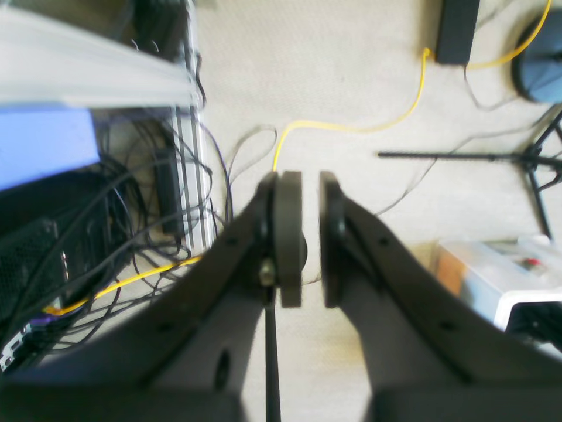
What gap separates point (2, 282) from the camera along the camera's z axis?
0.463 metres

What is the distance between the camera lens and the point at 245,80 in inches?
29.26

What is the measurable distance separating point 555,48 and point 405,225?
0.558 metres

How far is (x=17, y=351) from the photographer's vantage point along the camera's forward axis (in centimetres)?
50.2

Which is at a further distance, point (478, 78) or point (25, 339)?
point (478, 78)

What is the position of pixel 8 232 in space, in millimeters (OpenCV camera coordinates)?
(-376, 30, 474)

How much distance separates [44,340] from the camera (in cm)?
54.6

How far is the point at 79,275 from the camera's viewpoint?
2.122 feet

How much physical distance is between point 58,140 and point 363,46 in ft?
2.261

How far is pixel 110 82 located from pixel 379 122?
621 mm

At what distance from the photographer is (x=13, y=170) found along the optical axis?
7.77 inches

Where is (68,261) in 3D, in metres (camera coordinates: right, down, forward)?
(-0.380, 0.090, 0.610)

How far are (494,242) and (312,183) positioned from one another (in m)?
0.576

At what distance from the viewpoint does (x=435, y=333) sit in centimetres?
5.3

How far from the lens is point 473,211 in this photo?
87.6cm

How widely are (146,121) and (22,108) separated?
57.6 cm

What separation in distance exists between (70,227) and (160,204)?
0.710 ft

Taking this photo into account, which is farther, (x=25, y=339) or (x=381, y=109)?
(x=381, y=109)

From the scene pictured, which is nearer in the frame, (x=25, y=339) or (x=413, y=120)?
(x=25, y=339)

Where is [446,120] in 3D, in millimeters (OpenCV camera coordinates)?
(427, -233, 793)

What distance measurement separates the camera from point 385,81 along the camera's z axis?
0.756m
